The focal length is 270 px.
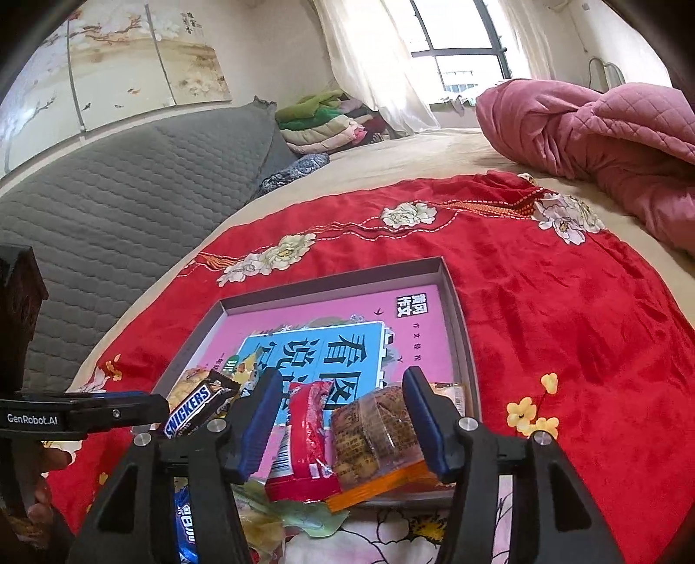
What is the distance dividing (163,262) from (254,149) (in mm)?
884

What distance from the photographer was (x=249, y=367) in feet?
0.70

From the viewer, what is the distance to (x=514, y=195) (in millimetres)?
332

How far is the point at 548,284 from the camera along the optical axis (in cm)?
21.1

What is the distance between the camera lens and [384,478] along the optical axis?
0.340 feet

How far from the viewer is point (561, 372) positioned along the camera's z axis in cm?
14.5

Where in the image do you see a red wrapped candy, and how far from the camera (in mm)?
(306, 434), 131 mm

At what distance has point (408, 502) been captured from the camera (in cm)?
10.0

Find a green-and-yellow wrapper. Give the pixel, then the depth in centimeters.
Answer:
(300,516), 11.2 centimeters

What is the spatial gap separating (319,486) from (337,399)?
9.2 centimetres

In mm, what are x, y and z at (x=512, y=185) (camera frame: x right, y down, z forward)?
(278, -195, 345)

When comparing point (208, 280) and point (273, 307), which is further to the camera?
point (208, 280)

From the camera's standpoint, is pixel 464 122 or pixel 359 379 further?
pixel 464 122

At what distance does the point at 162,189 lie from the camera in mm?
717

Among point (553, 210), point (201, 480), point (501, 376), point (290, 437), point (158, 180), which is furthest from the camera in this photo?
point (158, 180)

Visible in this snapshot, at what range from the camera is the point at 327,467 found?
112 mm

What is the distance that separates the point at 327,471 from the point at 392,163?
0.94 metres

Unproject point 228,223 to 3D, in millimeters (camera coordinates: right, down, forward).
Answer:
(-409, -284, 850)

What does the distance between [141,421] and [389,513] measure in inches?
6.11
